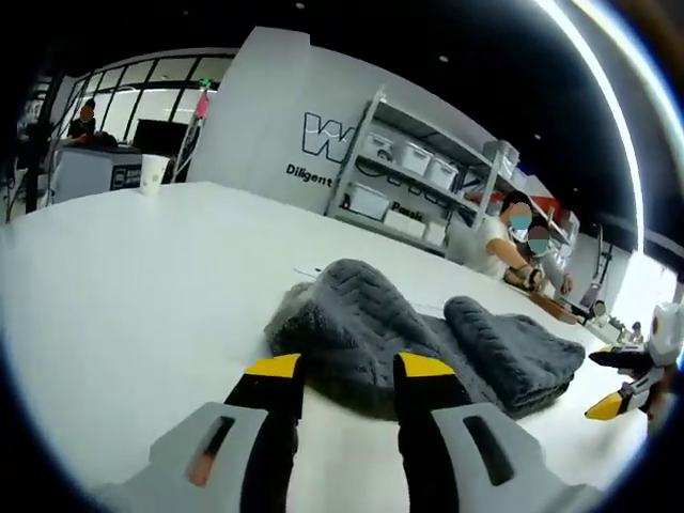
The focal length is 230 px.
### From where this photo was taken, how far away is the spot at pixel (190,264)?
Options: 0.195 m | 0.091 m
0.195 m

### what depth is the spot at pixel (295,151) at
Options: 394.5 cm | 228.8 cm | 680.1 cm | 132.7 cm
228.8 cm

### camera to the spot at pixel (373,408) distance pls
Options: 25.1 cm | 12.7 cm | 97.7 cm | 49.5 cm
12.7 cm

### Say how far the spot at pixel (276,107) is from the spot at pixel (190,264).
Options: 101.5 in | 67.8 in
101.5 in

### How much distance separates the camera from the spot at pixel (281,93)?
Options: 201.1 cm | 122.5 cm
201.1 cm

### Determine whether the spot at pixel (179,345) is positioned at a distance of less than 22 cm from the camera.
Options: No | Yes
Yes

